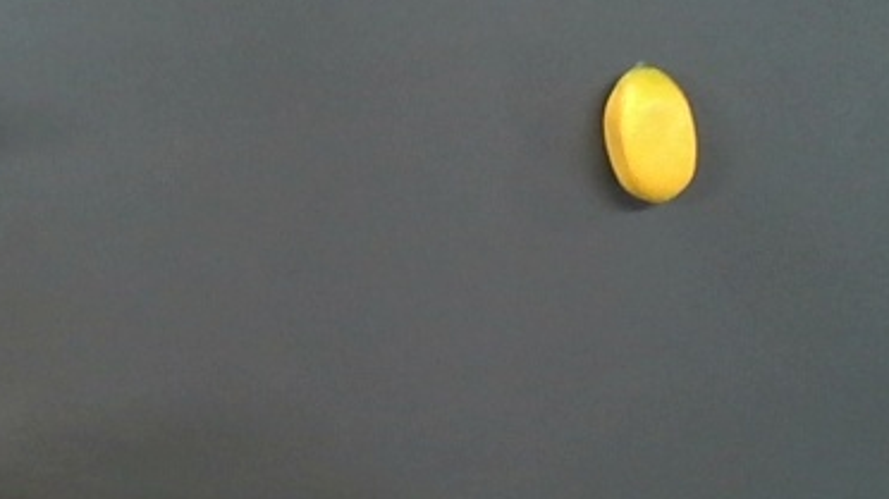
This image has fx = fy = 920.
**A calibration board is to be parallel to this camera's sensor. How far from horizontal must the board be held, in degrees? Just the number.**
11

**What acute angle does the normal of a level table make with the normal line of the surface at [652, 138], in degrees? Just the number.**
2

